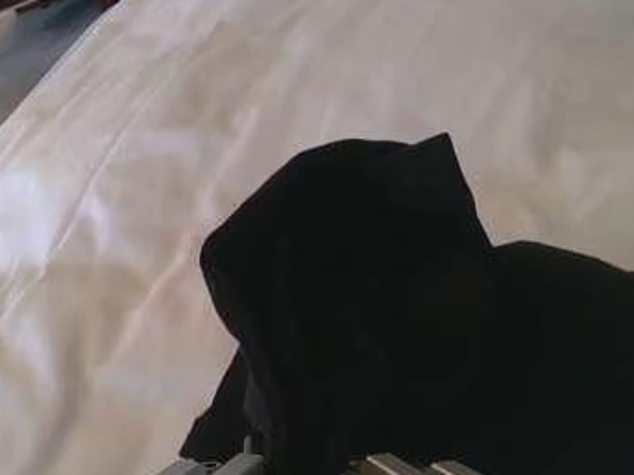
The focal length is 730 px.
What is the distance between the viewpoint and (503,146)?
16.31 inches

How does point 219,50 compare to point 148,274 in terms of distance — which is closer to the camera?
point 148,274

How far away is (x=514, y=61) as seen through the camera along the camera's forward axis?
462mm

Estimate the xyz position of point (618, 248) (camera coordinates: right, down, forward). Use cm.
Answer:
(13.2, 0.5, 32.8)

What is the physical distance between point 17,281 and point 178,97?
202 millimetres

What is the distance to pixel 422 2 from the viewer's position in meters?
0.566

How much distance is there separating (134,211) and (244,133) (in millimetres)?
97

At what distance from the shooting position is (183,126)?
0.555m

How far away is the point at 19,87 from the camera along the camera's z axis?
314.4 cm

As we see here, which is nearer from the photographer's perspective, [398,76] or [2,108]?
[398,76]

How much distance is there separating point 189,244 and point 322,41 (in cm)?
22.2

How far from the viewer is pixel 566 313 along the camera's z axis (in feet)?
0.881

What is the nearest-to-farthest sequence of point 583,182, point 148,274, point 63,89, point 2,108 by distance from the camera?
point 583,182 < point 148,274 < point 63,89 < point 2,108

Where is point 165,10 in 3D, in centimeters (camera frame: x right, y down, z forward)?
(-17.4, -25.9, 83.2)

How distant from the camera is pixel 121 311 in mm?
424

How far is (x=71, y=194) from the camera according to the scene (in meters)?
0.547

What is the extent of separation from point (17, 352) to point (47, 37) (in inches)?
139.12

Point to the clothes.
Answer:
(352, 278)
